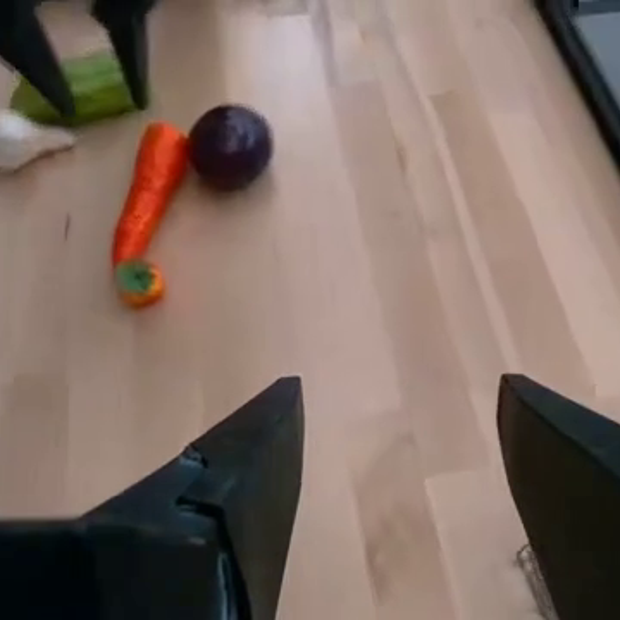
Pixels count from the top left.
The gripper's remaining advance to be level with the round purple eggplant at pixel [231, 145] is 36.5cm.
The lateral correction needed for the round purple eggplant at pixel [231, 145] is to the left.
